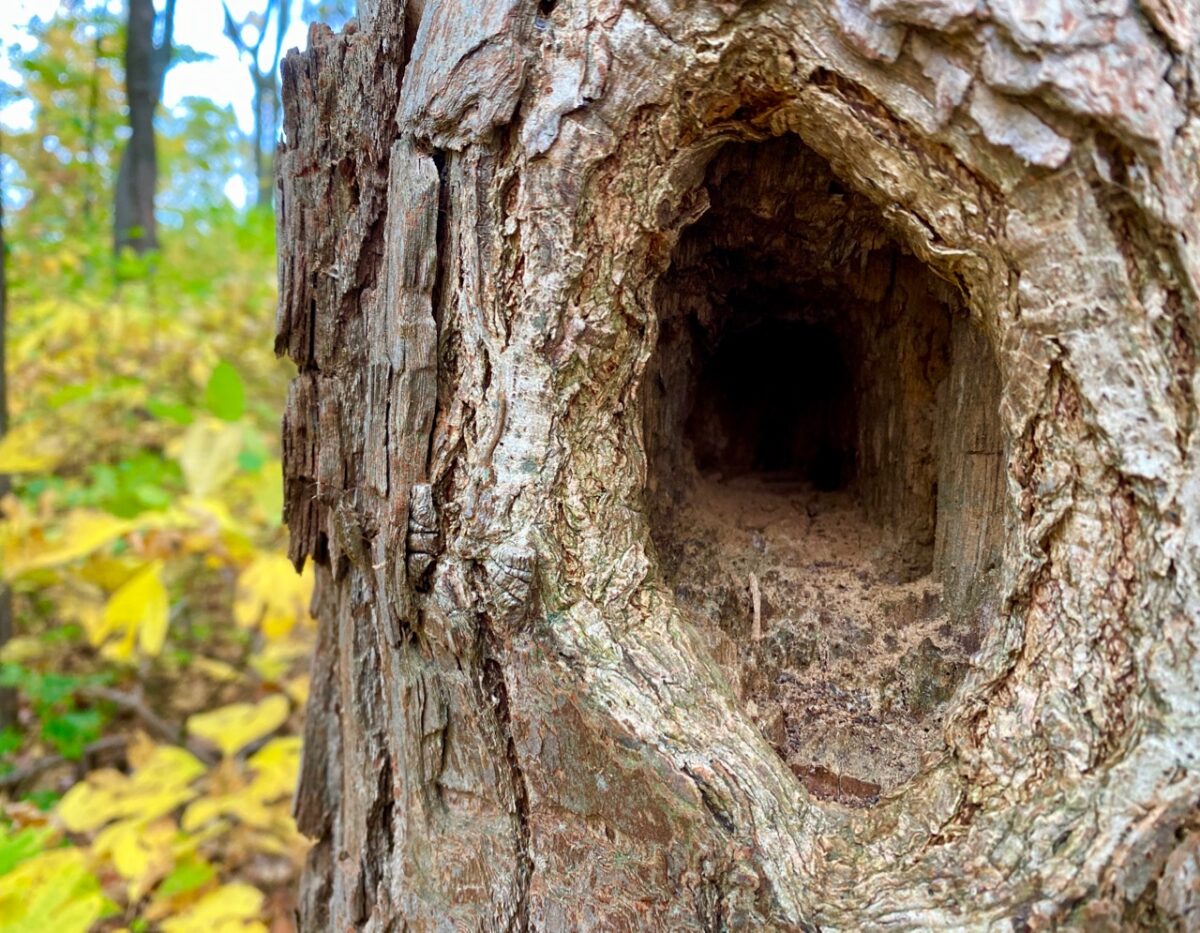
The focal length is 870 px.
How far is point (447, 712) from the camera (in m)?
0.283
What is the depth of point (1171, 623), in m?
0.223
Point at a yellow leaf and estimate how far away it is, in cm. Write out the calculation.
Location: (131, 792)
Edges: (58, 817), (203, 766)
Size in the image = sqrt((203 - 58)**2 + (817 - 766)**2) = 154 px
Physical size ~ 9.2 cm
Distance from the camera = focal length * physical size / size in the image = 870 * 9.2 / 154 = 52.0 cm
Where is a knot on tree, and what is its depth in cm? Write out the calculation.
Location: (510, 583)
Edges: (503, 633), (518, 534)
Size in the image = sqrt((518 - 503)**2 + (633 - 534)**2) = 100 px
Physical size ~ 3.0 cm
Distance from the camera = focal length * physical size / size in the image = 870 * 3.0 / 100 = 26.1 cm
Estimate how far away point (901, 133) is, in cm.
23.7
